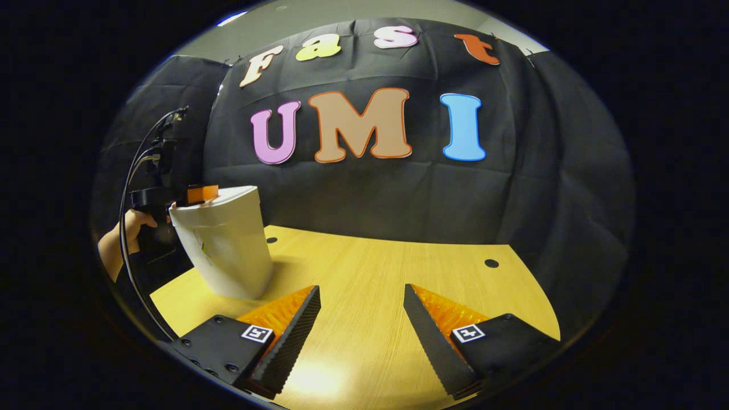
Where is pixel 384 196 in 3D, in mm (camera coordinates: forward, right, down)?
(714, 92, -118)

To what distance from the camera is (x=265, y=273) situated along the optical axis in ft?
1.599

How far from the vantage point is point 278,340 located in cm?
6.9

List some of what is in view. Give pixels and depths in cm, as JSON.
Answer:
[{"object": "wooden table", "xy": [387, 273], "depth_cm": 56.8}, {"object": "desktop", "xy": [370, 296], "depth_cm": 46.9}, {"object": "garbage bin", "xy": [225, 245], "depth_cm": 32.2}]

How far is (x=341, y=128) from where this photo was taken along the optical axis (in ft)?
2.040

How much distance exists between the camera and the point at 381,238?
802mm

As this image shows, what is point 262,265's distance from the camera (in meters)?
0.470

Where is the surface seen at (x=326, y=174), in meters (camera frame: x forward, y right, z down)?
(0.725, -0.135, -0.222)

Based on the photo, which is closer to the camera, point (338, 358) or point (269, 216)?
point (338, 358)

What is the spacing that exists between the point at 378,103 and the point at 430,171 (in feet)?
1.131

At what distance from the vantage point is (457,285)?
0.480m

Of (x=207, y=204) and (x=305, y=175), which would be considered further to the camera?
(x=305, y=175)

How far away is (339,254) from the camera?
68.7cm

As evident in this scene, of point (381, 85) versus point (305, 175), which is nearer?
point (381, 85)

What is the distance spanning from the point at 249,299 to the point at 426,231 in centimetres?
69.3

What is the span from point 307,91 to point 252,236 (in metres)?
0.665

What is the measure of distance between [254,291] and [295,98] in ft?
2.697

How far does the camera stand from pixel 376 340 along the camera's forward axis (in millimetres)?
323
